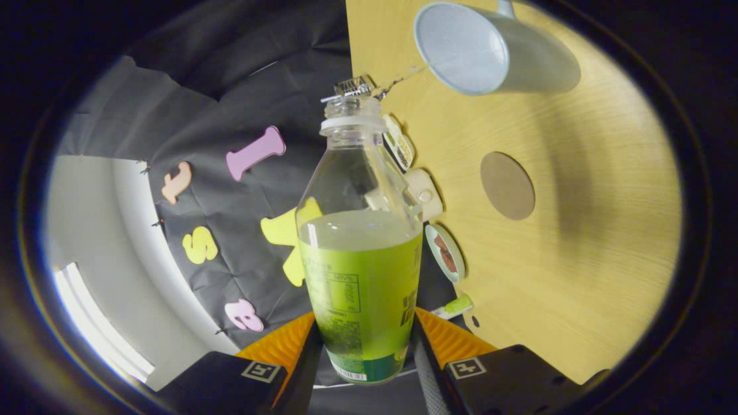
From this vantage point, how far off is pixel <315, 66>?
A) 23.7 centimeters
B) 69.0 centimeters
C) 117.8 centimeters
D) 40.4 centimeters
B)
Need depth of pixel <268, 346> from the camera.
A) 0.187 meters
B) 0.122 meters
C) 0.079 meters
C)
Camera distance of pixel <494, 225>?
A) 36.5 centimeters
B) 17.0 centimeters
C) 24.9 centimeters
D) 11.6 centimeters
A)
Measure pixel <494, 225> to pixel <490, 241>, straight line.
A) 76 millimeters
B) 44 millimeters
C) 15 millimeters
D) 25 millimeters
A)
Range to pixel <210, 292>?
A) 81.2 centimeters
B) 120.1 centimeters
A)
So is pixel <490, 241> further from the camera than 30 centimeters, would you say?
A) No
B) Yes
B)
